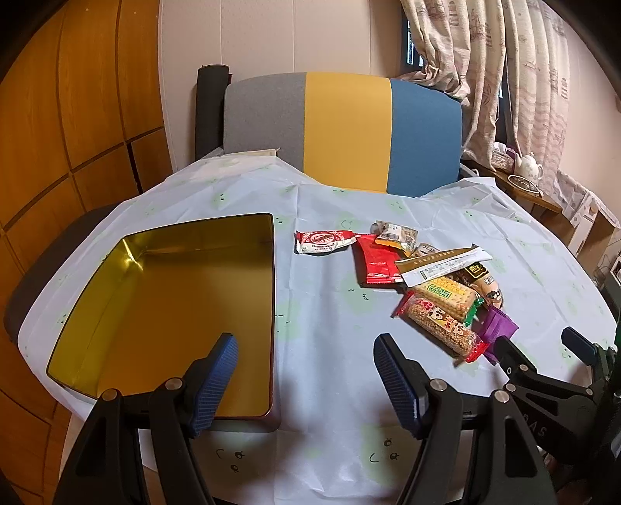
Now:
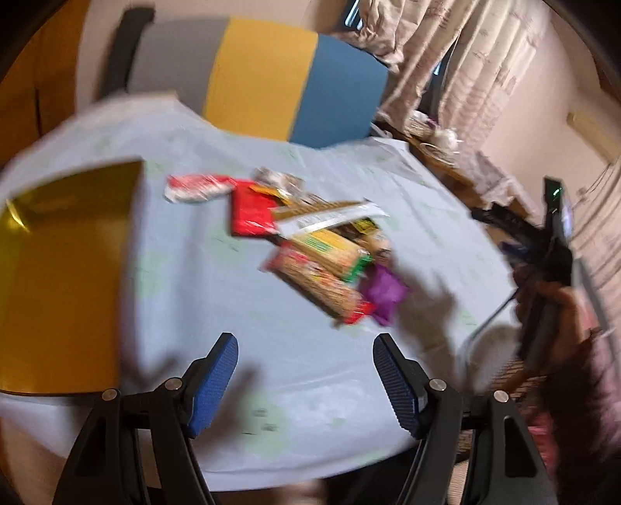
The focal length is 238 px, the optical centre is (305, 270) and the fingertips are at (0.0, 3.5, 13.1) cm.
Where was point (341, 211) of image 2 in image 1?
[455, 258]
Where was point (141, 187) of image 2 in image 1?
[273, 241]
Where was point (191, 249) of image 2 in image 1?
[326, 298]
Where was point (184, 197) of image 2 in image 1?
[312, 250]
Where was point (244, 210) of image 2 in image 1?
[371, 262]
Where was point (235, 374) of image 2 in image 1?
[369, 409]
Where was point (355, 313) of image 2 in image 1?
[473, 352]
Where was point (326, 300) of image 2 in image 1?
[449, 341]
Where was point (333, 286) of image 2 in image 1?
[455, 328]
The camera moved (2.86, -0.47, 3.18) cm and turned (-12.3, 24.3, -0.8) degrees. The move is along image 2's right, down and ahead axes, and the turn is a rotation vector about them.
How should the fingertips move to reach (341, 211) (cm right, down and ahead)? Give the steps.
Match in image 1: (455, 258)
Lens distortion: too large to triangulate
Estimated depth ≈ 30.1 cm
Right of the camera ≈ 4.7 cm
Down from the camera ≈ -7.7 cm
Offset = (right, down, depth) − fingertips = (4.7, -7.7, 30.1) − (0.0, 3.5, 13.1) = (4.7, -11.2, 17.0) cm
Between the fingers? no
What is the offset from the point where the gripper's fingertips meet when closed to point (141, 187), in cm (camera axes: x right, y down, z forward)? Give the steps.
Match in image 1: (273, 241)
Lens distortion: too large to triangulate
Estimated depth ≈ 22.6 cm
Right of the camera ≈ -19.9 cm
Down from the camera ≈ -10.1 cm
Offset = (right, down, depth) − fingertips = (-19.9, -10.1, 22.6) − (0.0, 3.5, 13.1) = (-19.9, -13.6, 9.5) cm
Between the fingers? no
